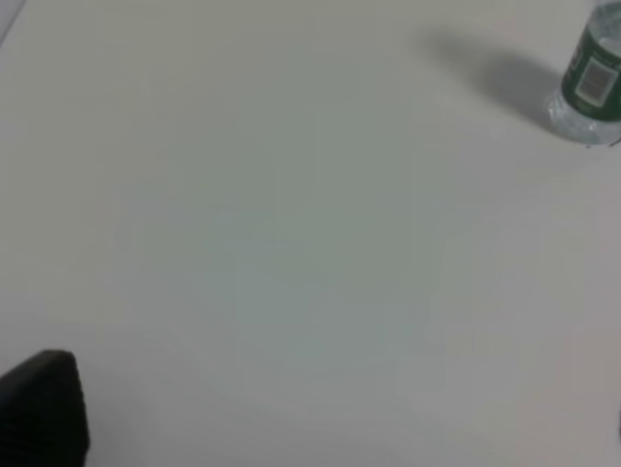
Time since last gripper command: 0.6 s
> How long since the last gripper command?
The last gripper command was 0.6 s ago.
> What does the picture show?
A clear plastic bottle with a green label sits at the upper right of a mostly empty pale surface, with a dark gripper finger at the lower left.
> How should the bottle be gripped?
Gently around its sides, without squeezing hard
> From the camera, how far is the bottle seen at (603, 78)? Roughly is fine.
17 inches
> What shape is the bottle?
Roughly cylindrical
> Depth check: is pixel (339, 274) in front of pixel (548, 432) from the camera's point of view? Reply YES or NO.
NO
